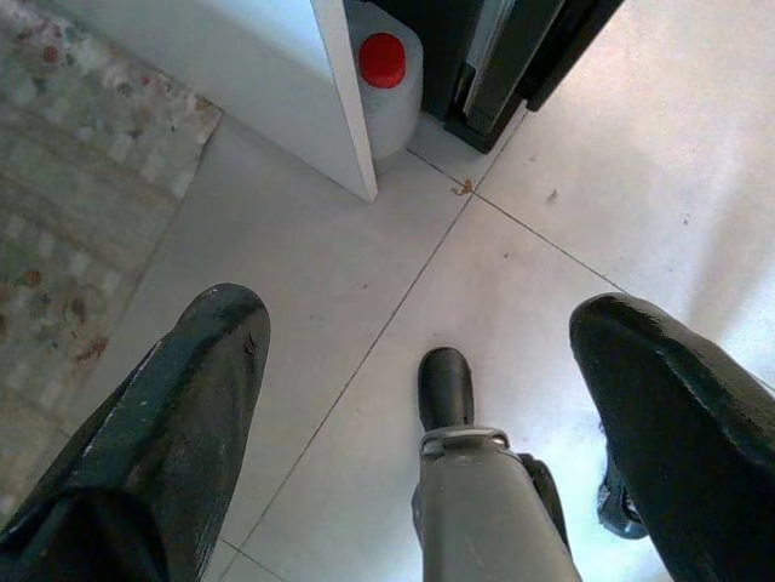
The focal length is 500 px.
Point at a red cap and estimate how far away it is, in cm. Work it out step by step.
Location: (383, 57)
Edge pixels: (382, 33), (382, 87)
Span in the image = 87 - 33 = 54 px
Actual span ≈ 4.1 cm
Depth = focal length × actual span / span in the image = 500 × 4.1 / 54 = 38.0 cm
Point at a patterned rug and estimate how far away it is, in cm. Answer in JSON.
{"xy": [103, 138], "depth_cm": 65.9}
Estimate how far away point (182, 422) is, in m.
0.063
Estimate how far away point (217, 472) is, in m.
0.075
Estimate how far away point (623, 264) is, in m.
0.639
